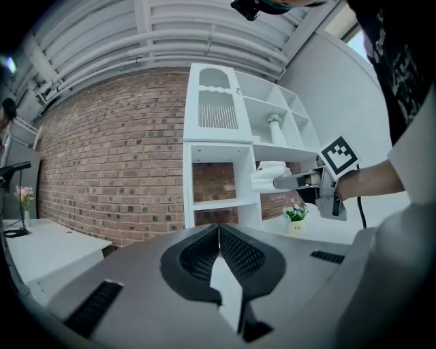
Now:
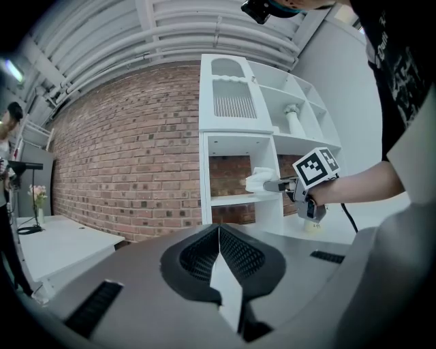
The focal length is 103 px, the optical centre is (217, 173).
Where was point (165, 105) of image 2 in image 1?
[154, 111]
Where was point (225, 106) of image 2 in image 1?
[209, 117]
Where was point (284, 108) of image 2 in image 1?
[267, 117]
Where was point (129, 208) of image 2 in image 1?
[116, 212]
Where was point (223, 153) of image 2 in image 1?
[207, 160]
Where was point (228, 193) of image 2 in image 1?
[213, 198]
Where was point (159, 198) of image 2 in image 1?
[146, 203]
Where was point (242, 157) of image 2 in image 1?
[226, 164]
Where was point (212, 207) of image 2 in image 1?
[197, 211]
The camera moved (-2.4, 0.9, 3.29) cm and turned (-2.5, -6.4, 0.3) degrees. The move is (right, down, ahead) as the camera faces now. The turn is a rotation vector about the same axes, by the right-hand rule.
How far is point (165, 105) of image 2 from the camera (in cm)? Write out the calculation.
Match in image 1: (154, 111)
Lens distortion: too large to triangulate
Depth by eye: about 68.6 cm
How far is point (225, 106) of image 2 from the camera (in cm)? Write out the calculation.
Match in image 1: (209, 117)
Lens distortion: too large to triangulate
Depth by eye: about 38.0 cm
